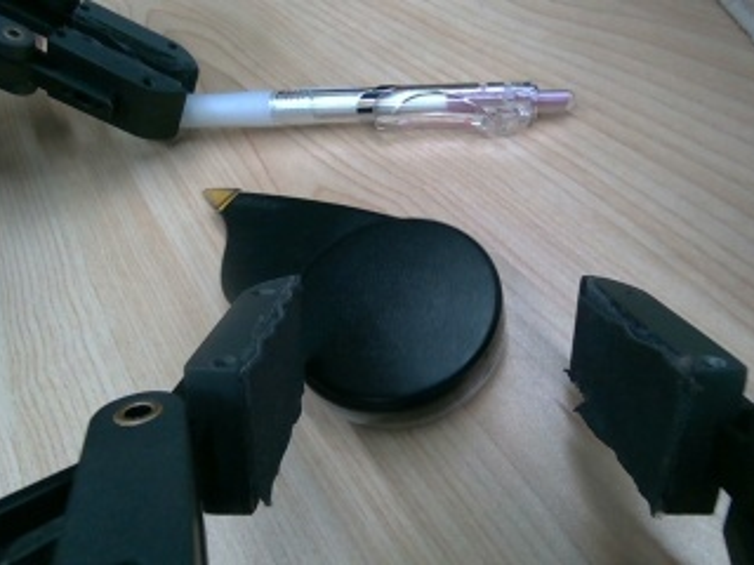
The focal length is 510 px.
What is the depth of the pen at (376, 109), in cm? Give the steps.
Actual span ~ 12.8 cm
Endpoints: (184, 109), (571, 109)
Span in pixels = 571 - 184 = 387 px
Distance = focal length * actual span / span in pixels = 510 * 12.8 / 387 = 16.9 cm
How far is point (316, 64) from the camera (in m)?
0.199
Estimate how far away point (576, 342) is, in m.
0.093
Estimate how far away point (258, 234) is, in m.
0.127
